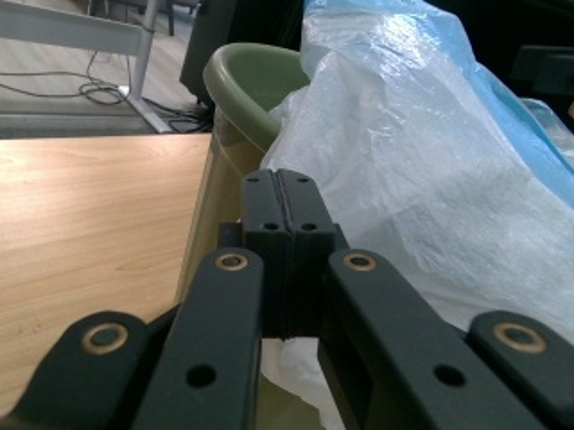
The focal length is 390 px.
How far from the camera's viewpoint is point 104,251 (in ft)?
1.045

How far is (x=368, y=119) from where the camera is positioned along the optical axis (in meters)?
0.147

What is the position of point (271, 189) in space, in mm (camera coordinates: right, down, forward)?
(-4, -7, 106)

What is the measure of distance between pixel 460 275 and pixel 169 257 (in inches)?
10.81

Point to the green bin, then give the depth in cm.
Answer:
[253, 76], 24.1 cm

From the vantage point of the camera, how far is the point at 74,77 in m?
1.968

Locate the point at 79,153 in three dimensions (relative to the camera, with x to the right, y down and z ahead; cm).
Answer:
(-23.3, -7.0, 41.7)

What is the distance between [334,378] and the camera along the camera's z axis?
78 millimetres

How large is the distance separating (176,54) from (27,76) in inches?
54.90

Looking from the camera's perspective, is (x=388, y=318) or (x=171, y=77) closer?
(x=388, y=318)

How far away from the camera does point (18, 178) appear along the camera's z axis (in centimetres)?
34.5

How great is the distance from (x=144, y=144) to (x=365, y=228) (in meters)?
0.434

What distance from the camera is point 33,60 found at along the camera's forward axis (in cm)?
194.6

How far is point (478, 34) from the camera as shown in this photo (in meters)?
1.133

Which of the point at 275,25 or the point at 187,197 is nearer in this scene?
the point at 187,197

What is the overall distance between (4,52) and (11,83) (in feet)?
1.222

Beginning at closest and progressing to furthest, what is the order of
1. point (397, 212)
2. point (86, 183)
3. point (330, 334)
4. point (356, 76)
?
point (330, 334) < point (397, 212) < point (356, 76) < point (86, 183)

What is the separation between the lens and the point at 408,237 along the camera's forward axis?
0.405 ft
